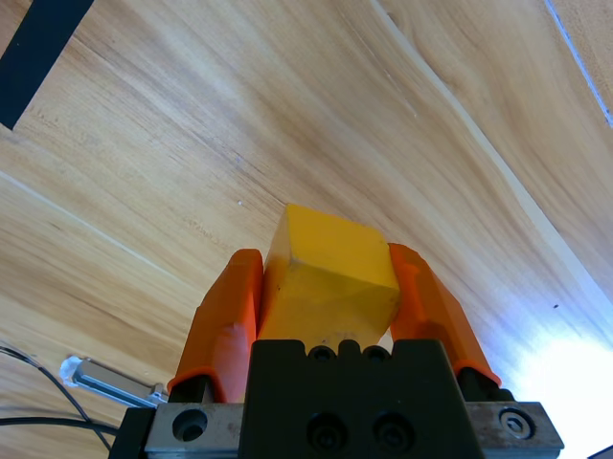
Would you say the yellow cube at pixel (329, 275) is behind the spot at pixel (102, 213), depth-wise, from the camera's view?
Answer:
no
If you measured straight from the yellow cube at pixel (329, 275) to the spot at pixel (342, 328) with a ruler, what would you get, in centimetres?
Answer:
That's roughly 2.2 centimetres.
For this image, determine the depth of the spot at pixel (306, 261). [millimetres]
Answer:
Its depth is about 114 millimetres.
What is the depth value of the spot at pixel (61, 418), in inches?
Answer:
The camera is 13.4 inches from the spot at pixel (61, 418).
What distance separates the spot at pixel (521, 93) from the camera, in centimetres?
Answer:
It's about 23.1 centimetres away.
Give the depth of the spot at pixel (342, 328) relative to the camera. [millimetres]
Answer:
Roughly 125 millimetres from the viewpoint.
